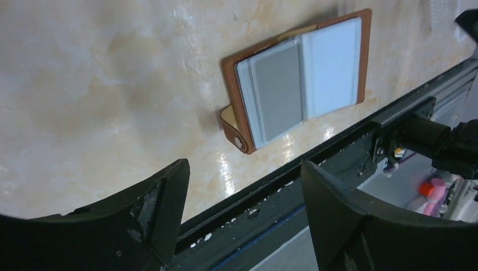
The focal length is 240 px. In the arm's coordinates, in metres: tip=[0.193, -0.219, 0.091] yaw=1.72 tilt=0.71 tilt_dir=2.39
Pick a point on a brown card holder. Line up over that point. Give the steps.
Brown card holder: pixel (234, 121)
Going straight down, the gripper lands at: (190, 124)
Offset right in the image ~ 0.042 m
Offset up in the image ~ -0.005 m
Image right, in the arm's axes = (cos(yaw), sin(yaw)) = (cos(1.72), sin(1.72)) = (-0.149, 0.989)
Image up, in the arm's axes = (-sin(yaw), cos(yaw)) = (-0.989, -0.149)
Move = offset right * image right + offset up * image up = 0.042 * (-0.149, 0.989) + (-0.005) * (-0.989, -0.149) = (-0.001, 0.042) m
New position = tip + move = (0.193, -0.219) + (-0.001, 0.042) = (0.192, -0.177) m
Length of the move = sqrt((-0.001)**2 + 0.042**2) = 0.042 m
Lined up already (within 0.02 m)? 0.042 >= 0.02, so no
